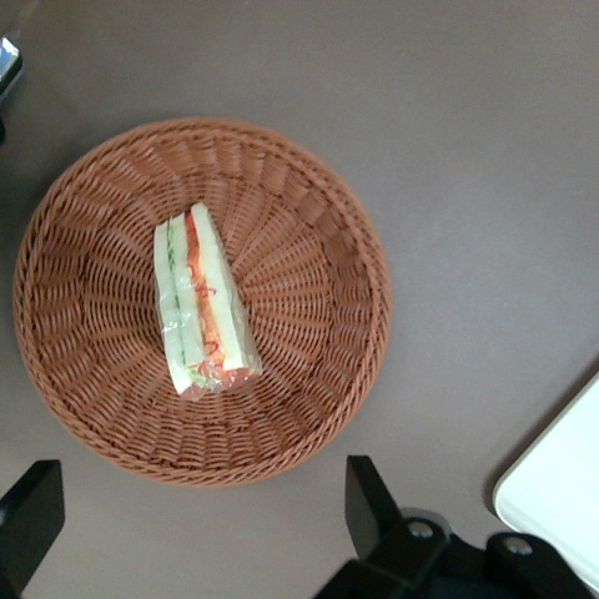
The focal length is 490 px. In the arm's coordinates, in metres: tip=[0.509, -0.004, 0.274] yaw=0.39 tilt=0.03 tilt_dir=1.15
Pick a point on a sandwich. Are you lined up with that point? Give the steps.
Sandwich: pixel (200, 301)
Where the gripper would land: (246, 350)
Offset right in the picture ≈ -0.031 m
Offset up in the picture ≈ 0.030 m
Picture right, in the arm's axes = (cos(yaw), sin(yaw)) = (cos(0.39), sin(0.39)) = (0.925, 0.380)
Picture up, in the arm's axes = (-sin(yaw), cos(yaw)) = (-0.380, 0.925)
Move = offset right × picture right + offset up × picture up = -0.031 × (0.925, 0.380) + 0.030 × (-0.380, 0.925) = (-0.040, 0.016) m
New position = tip + move = (0.509, -0.004) + (-0.040, 0.016) = (0.469, 0.012) m
Length of the move = √((-0.040)² + 0.016²) = 0.043 m
Lined up (within 0.02 m)? 0.043 ≥ 0.02, so no
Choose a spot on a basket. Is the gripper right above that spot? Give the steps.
Basket: pixel (92, 199)
Where the gripper would land: (246, 350)
Offset right in the picture ≈ -0.120 m
Offset up in the picture ≈ 0.103 m
Picture right, in the arm's axes = (cos(yaw), sin(yaw)) = (cos(0.39), sin(0.39)) = (0.925, 0.380)
Picture up, in the arm's axes = (-sin(yaw), cos(yaw)) = (-0.380, 0.925)
Move = offset right × picture right + offset up × picture up = -0.120 × (0.925, 0.380) + 0.103 × (-0.380, 0.925) = (-0.150, 0.050) m
New position = tip + move = (0.509, -0.004) + (-0.150, 0.050) = (0.359, 0.046) m
Length of the move = √((-0.150)² + 0.050²) = 0.158 m
Lined up (within 0.02 m)? 0.158 ≥ 0.02, so no
